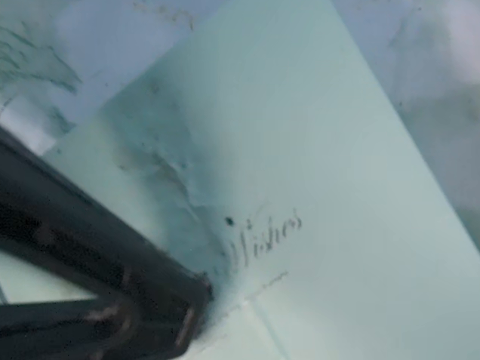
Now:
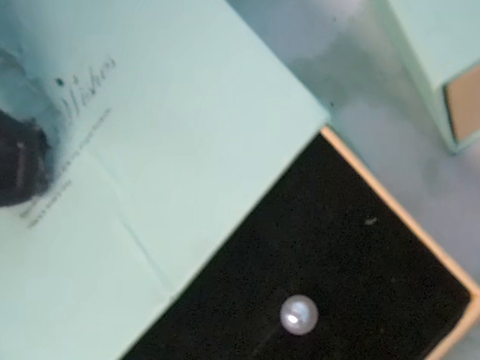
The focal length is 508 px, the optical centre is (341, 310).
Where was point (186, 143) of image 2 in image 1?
[374, 345]
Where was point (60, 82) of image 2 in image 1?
[230, 221]
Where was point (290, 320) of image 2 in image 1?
out of view
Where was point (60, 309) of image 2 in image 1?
out of view
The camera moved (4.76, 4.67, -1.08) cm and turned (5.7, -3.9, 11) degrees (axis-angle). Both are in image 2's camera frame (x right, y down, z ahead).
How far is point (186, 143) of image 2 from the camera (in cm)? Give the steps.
Match in image 1: (374, 345)
Lens distortion: small, but non-square pixels can throw off triangulation
Depth ≈ 10.6 cm
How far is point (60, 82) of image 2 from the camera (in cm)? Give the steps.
Match in image 1: (230, 221)
Lens distortion: small, but non-square pixels can throw off triangulation
Depth ≈ 11.6 cm
